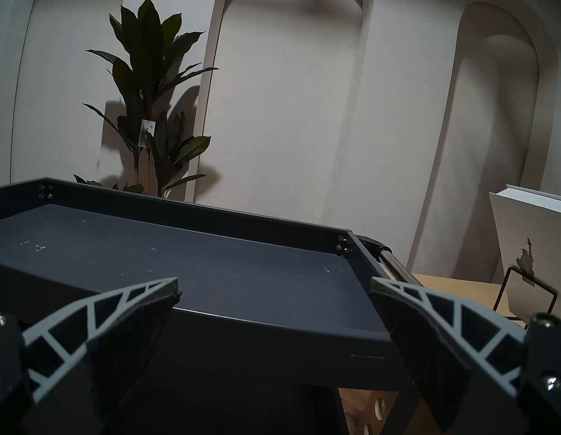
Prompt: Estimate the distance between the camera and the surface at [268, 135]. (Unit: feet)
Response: 5.4

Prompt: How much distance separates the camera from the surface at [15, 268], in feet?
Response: 0.8

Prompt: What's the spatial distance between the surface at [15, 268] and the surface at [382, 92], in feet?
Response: 5.2

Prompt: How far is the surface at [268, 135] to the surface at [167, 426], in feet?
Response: 4.8

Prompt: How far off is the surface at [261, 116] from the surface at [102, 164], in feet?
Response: 3.0

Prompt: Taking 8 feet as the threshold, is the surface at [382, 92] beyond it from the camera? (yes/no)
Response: No.

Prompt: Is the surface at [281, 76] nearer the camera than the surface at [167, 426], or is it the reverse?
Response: surface at [167, 426]

